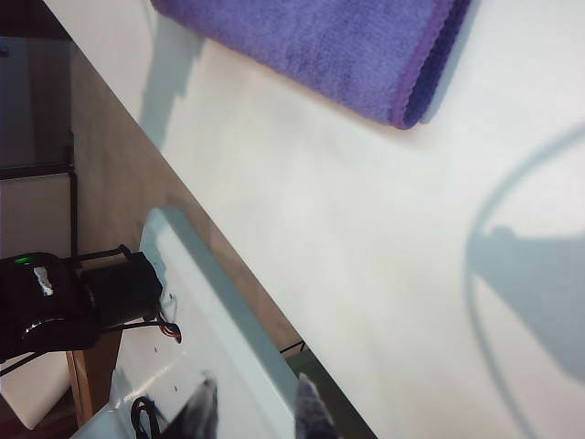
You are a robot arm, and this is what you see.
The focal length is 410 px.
Horizontally, the black motor housing @ column 56, row 306 is offset from the gripper to the left.
From the end effector fingertips to the cloth @ column 320, row 40 it is 137mm.
The distance from the camera to the black motor housing @ column 56, row 306 comes out to 336mm.
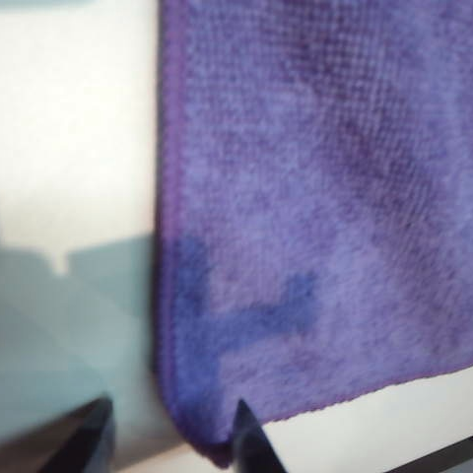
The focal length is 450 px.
Horizontally, the cloth @ column 338, row 197 is offset from the gripper to the right.
The distance from the camera to the cloth @ column 338, row 197 comes out to 102mm.
